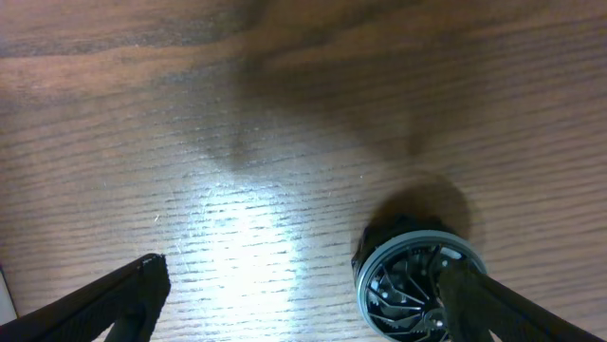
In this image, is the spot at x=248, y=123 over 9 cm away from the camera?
yes
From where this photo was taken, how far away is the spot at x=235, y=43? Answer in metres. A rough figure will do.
approximately 0.12 m
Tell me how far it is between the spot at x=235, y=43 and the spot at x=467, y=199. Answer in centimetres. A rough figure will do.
approximately 12 cm
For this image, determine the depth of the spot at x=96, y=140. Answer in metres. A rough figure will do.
approximately 0.13 m
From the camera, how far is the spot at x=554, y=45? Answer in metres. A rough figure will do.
approximately 0.11 m
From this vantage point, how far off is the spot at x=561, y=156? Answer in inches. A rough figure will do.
approximately 5 in
